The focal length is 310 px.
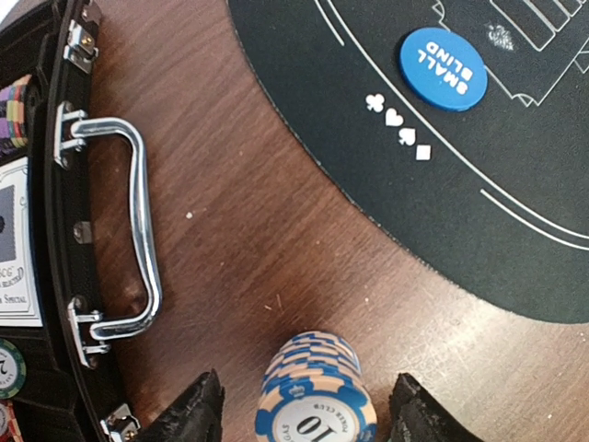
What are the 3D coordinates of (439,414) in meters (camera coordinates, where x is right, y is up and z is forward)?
(0.035, -0.047, 0.064)

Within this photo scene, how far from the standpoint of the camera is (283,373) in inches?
3.68

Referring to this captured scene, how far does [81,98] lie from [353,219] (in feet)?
0.520

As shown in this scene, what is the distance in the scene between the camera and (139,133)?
139 millimetres

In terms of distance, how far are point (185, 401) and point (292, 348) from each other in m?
0.051

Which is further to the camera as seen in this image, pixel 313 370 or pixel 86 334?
pixel 86 334

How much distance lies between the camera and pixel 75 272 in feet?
0.395

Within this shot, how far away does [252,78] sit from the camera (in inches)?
5.44

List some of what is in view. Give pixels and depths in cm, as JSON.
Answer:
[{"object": "blue Small Blind disc", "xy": [444, 67], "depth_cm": 13.1}, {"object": "round playing mat", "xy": [514, 239], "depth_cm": 13.3}, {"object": "case handle", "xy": [144, 249], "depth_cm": 13.0}]

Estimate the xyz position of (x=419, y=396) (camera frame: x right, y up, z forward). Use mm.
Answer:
(33, -46, 74)

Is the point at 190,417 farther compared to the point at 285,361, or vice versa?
the point at 285,361

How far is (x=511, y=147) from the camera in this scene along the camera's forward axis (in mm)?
133

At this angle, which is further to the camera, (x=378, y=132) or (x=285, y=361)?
(x=378, y=132)

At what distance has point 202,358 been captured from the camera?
0.138 m

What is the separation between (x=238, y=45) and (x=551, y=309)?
22.3 cm

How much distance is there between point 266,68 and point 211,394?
140 mm

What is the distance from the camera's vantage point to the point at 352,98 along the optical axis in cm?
13.5

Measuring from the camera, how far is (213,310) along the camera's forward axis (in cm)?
13.8
